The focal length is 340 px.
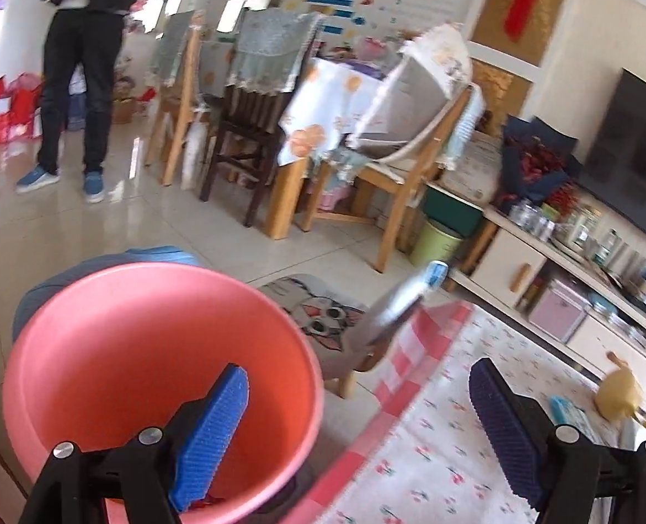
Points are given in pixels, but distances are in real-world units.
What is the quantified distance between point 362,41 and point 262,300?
1492 millimetres

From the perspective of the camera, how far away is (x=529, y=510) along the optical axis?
197mm

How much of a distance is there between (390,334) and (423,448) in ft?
0.997

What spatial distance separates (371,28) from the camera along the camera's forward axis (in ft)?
5.743

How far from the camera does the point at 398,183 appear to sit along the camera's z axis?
1.333 metres

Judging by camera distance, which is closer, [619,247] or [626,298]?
[626,298]

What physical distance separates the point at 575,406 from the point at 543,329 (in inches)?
43.61

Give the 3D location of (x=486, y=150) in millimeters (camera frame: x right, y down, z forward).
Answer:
(771, -549, 1425)

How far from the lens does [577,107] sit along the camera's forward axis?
1.184 meters

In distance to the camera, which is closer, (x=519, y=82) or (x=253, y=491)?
(x=253, y=491)

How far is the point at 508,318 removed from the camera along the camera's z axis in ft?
4.737

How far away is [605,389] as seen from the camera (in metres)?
0.335

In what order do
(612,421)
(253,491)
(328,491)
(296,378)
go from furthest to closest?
(612,421), (296,378), (328,491), (253,491)

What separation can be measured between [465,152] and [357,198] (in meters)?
0.718

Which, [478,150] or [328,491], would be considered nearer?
[328,491]

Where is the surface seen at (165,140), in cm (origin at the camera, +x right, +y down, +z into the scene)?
(-92.7, -70.6, 173.6)

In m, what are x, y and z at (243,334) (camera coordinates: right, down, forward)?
(-0.070, 0.062, 0.285)

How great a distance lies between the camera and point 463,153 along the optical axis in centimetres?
148.3

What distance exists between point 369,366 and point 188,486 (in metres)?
0.585

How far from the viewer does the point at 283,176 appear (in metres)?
1.335

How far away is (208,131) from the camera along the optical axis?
158.2cm

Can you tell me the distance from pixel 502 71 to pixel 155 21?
3.487 metres

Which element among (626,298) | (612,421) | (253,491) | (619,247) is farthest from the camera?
(619,247)
